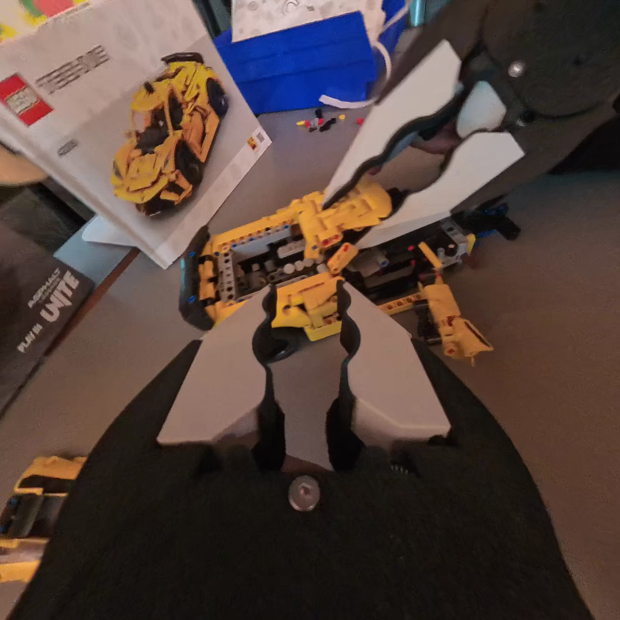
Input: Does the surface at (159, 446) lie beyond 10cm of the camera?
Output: no
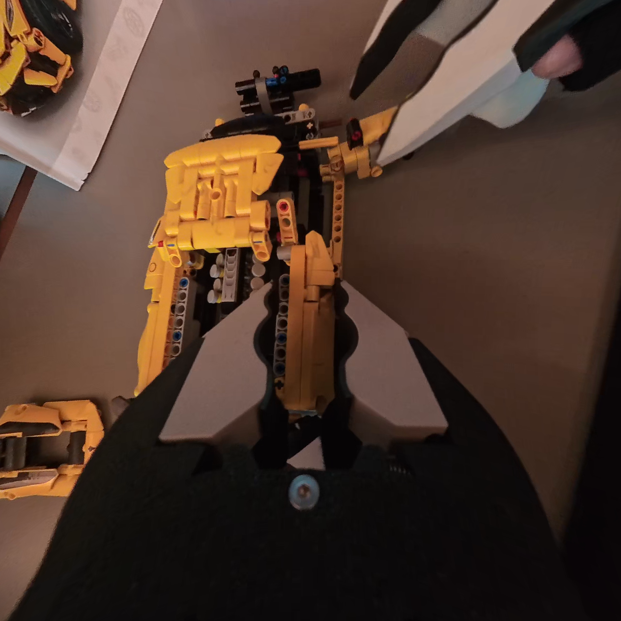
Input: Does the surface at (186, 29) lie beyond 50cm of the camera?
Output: no
